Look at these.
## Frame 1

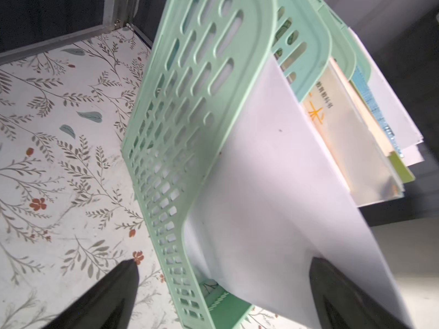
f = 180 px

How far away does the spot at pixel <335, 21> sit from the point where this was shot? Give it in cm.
19.3 cm.
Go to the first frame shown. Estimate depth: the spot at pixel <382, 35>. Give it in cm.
29.8 cm.
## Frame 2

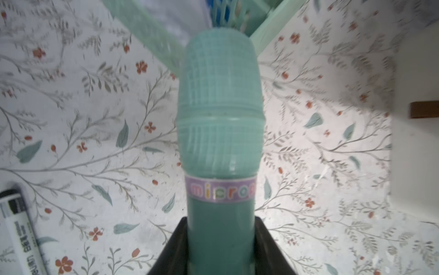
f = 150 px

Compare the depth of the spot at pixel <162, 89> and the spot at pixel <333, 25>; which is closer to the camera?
The spot at pixel <162, 89>.
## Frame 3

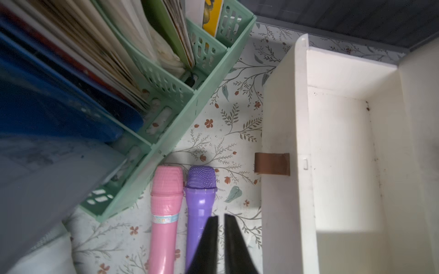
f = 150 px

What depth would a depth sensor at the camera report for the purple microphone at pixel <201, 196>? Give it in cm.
21.4 cm.
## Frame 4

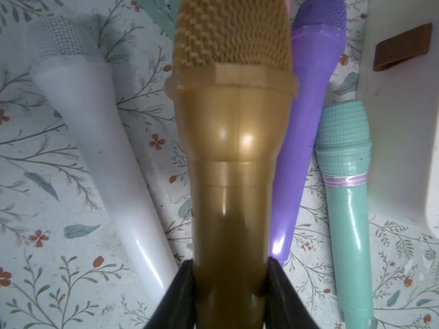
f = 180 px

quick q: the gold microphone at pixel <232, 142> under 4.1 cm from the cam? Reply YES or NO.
NO.
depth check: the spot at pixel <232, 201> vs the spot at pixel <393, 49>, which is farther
The spot at pixel <393, 49>.
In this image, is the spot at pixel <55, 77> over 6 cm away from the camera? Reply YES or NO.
YES.
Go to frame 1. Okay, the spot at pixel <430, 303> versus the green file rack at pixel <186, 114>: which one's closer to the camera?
The green file rack at pixel <186, 114>.
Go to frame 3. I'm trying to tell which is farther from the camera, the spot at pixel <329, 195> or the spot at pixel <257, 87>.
The spot at pixel <257, 87>.
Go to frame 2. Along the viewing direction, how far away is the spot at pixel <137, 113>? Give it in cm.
20.9 cm.
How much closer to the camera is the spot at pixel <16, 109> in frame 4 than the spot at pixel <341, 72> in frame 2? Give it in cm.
8.1 cm.
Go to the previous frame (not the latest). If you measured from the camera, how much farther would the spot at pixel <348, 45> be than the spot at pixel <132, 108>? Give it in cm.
19.5 cm.
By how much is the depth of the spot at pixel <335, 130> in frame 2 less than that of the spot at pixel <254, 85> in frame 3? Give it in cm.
8.2 cm.
